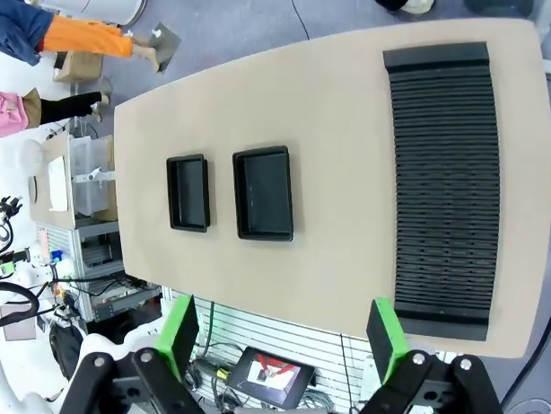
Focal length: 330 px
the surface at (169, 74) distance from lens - 82.4 in
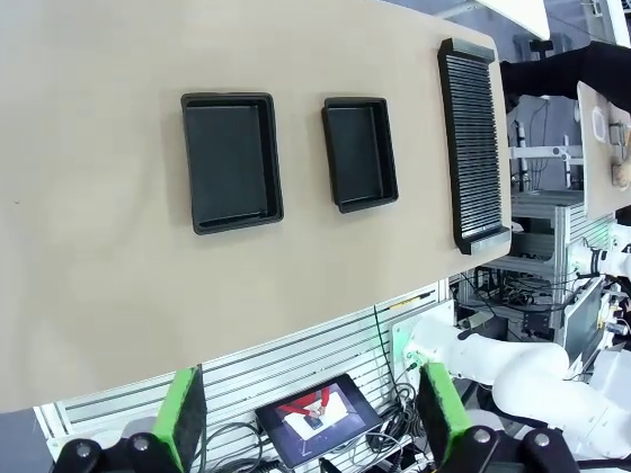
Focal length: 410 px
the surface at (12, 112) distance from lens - 15.5 in
